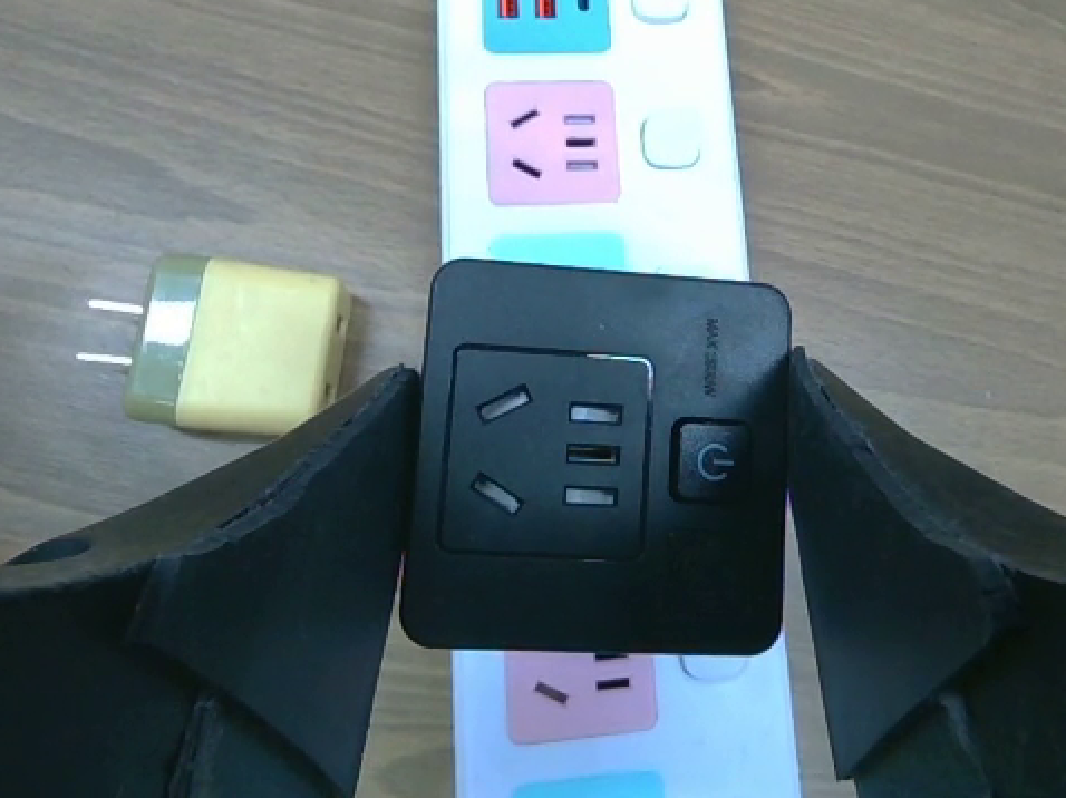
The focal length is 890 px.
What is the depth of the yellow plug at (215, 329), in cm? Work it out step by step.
Real size ~ 4.1 cm
Endpoints: (199, 429), (227, 260)
Size in pixels = sqrt((227 - 199)**2 + (429 - 260)**2) = 171 px
Depth = focal length * real size / size in pixels = 890 * 4.1 / 171 = 21.3 cm
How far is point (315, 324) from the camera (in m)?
0.213
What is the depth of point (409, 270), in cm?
24.5
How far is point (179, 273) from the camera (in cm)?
21.1
